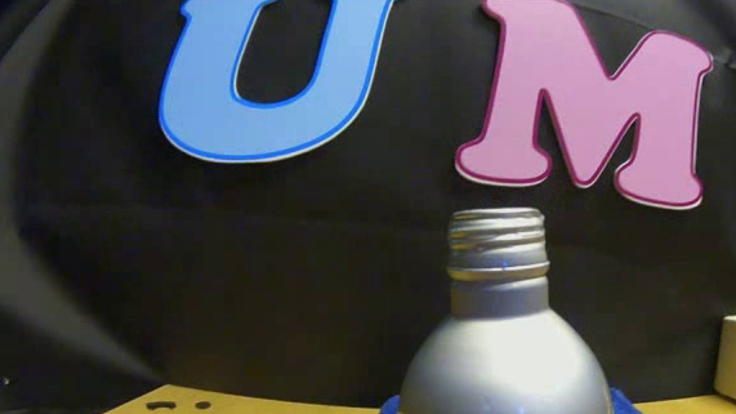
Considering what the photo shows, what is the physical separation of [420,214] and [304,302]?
0.609ft

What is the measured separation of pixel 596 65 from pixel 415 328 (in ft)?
1.52

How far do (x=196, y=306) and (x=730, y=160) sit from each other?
2.650 feet

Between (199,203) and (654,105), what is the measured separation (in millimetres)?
621

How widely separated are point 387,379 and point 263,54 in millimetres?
505

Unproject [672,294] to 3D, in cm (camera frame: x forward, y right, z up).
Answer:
(45.0, 42.2, -12.7)

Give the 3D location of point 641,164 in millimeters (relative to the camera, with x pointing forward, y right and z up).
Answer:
(458, 349, 81)

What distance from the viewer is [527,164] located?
1.547 feet

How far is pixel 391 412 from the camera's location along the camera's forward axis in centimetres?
45.0

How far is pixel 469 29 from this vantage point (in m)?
0.49

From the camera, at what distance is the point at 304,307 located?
49.7cm

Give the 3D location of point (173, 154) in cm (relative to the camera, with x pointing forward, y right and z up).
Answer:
(51.3, -26.8, 9.2)

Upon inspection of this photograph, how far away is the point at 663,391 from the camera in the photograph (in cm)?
44.0

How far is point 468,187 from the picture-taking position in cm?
47.9

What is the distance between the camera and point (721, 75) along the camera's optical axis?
460mm

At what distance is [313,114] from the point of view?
491 millimetres

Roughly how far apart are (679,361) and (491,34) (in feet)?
2.01

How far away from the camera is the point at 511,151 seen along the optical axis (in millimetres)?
474
